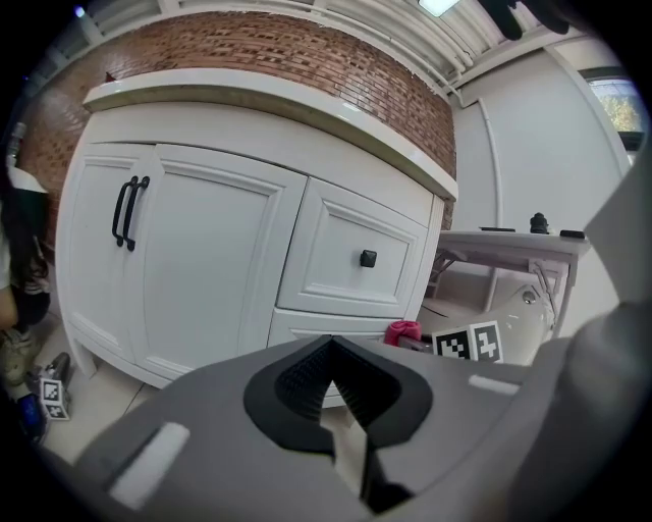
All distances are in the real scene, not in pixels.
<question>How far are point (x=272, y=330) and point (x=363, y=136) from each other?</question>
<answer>378 mm</answer>
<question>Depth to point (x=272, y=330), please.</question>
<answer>249 mm</answer>
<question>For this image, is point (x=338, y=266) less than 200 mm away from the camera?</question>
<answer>No</answer>
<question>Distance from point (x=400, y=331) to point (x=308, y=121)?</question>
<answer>447 mm</answer>
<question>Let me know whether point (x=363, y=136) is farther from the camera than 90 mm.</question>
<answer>Yes</answer>
